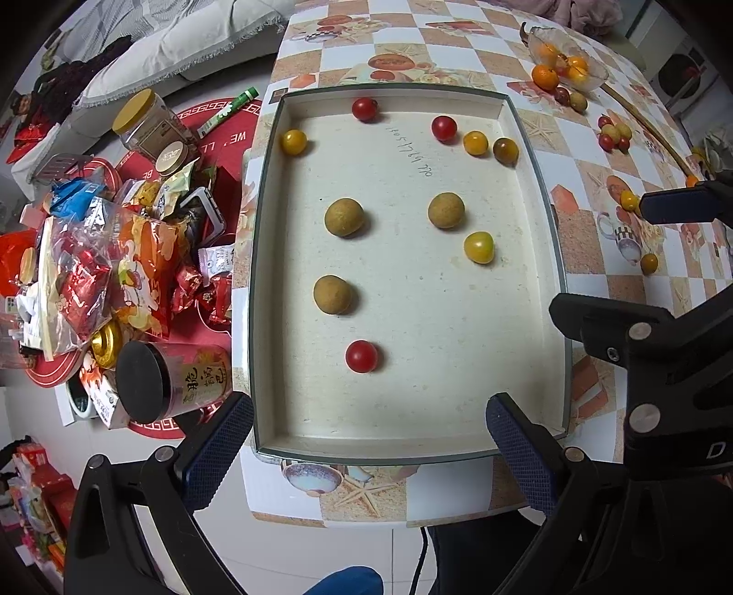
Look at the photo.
If the robot picked up the red tomato @ x=362, y=356, it would carry it to the yellow tomato @ x=479, y=244 by moving it to the right in the frame.
Toward the yellow tomato @ x=479, y=244, the red tomato @ x=362, y=356 must move in the image in this vertical direction: up.
The red tomato @ x=362, y=356 is offset from the shallow white tray @ x=462, y=331, in the camera's directions, by 7 centimeters to the left, 1 centimeter down and 2 centimeters back.
